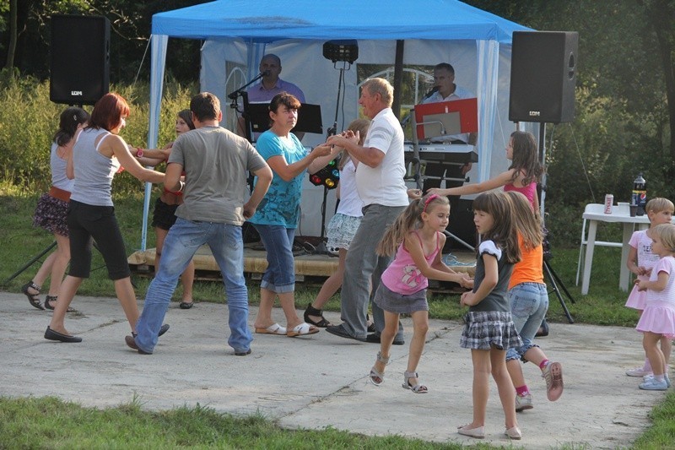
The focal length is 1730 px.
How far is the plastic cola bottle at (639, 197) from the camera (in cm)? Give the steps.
Edges: (641, 173), (636, 215)
True size ≈ 39.0 cm
Size in pixels = √((641 - 636)² + (215 - 173)²) = 42 px
Distance = focal length · true size / size in pixels = 1730 · 39.0 / 42 = 1606.4 cm
